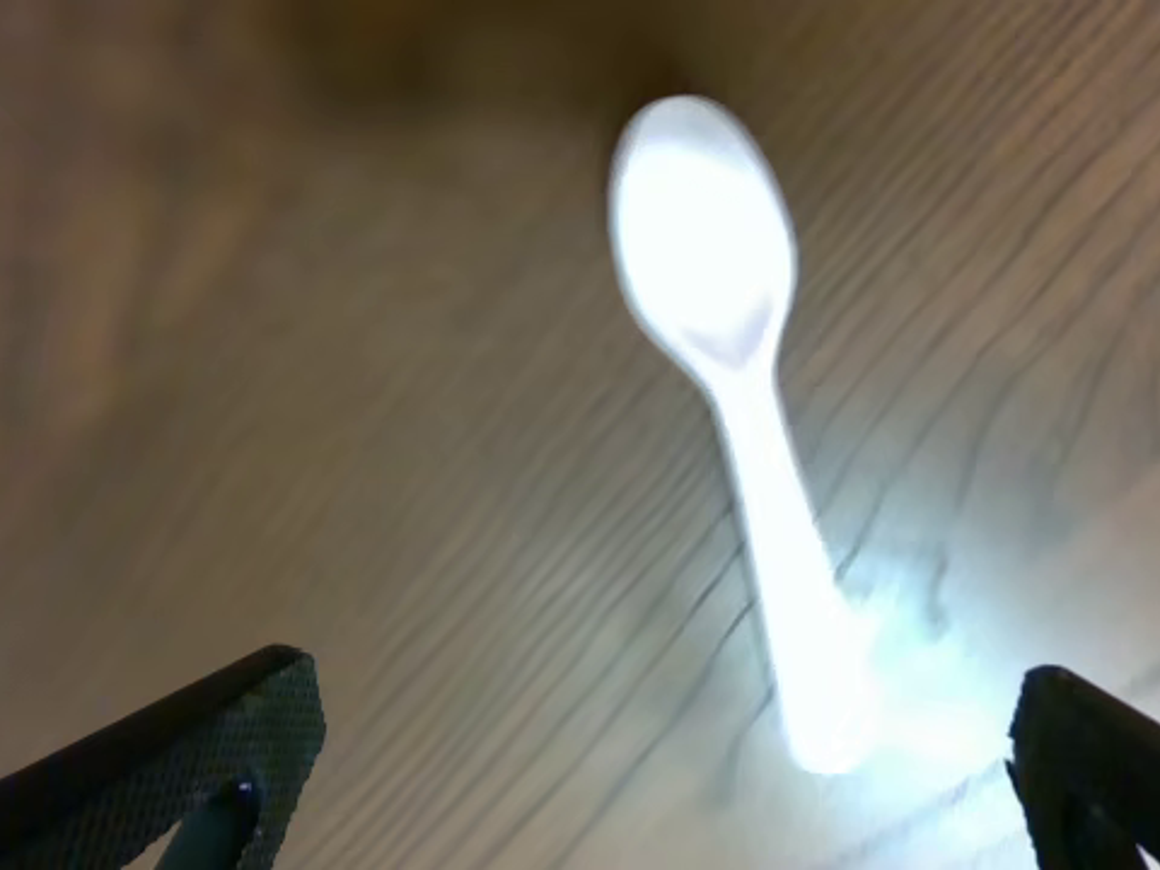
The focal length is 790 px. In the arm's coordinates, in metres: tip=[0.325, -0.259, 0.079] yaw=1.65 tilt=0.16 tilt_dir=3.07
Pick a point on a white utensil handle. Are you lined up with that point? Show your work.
White utensil handle: at (815, 636)
Going straight down, the gripper lands at: (652, 484)
Error right in the picture ≈ 0.040 m
Error up in the picture ≈ -0.039 m
Picture right, in the arm's axes = (cos(yaw), sin(yaw)) = (cos(1.65), sin(1.65)) = (-0.079, 0.997)
Picture up, in the arm's axes = (-sin(yaw), cos(yaw)) = (-0.997, -0.079)
Move = error right × picture right + error up × picture up = 0.040 × (-0.079, 0.997) + (-0.039) × (-0.997, -0.079) = (0.036, 0.043) m
New position = tip + move = (0.325, -0.259) + (0.036, 0.043) = (0.361, -0.216) m
Length of the move = √(0.036² + 0.043²) = 0.056 m
Lined up (within 0.02 m)? 0.056 ≥ 0.02, so no
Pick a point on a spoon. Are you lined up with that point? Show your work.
Spoon: at (697, 206)
Going straight down, the gripper lands at: (652, 484)
Error right in the picture ≈ 0.009 m
Error up in the picture ≈ 0.060 m
Picture right, in the arm's axes = (cos(yaw), sin(yaw)) = (cos(1.65), sin(1.65)) = (-0.079, 0.997)
Picture up, in the arm's axes = (-sin(yaw), cos(yaw)) = (-0.997, -0.079)
Move = error right × picture right + error up × picture up = 0.009 × (-0.079, 0.997) + 0.060 × (-0.997, -0.079) = (-0.061, 0.004) m
New position = tip + move = (0.325, -0.259) + (-0.061, 0.004) = (0.264, -0.255) m
Length of the move = √((-0.061)² + 0.004²) = 0.061 m
Lined up (within 0.02 m)? 0.061 ≥ 0.02, so no
